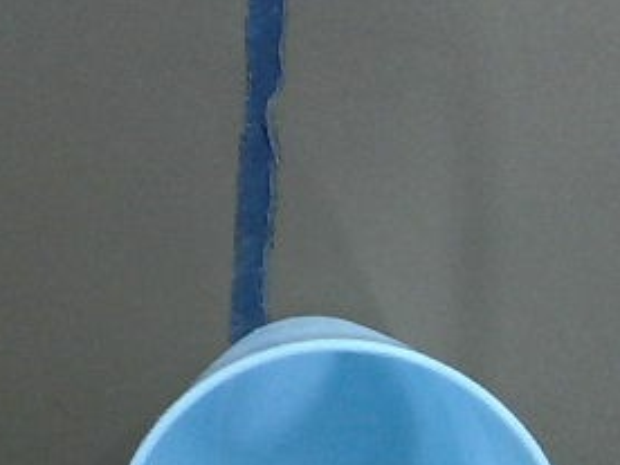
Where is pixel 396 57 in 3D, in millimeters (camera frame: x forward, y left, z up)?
(252, -21, 42)

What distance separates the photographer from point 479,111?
25.4 centimetres

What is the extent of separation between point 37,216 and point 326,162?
7.3 cm

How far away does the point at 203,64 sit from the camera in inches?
9.85

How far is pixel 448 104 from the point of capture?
25.3 centimetres

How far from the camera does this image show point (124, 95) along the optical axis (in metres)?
0.250

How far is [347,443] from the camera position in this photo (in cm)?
25.6

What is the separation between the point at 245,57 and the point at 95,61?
0.122 feet

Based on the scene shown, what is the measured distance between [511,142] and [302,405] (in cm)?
8.1

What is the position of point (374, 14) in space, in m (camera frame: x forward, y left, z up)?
(0.251, -0.016, 0.053)

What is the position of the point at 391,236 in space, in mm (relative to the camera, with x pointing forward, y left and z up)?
(256, -20, -1)

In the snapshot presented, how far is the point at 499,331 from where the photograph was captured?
0.850 feet

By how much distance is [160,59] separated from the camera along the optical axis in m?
0.250

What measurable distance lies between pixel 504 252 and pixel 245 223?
6.2cm

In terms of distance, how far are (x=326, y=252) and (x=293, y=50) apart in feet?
0.164

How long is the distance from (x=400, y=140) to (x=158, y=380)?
8.4 cm

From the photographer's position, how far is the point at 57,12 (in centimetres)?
24.8

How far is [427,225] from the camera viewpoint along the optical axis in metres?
0.256
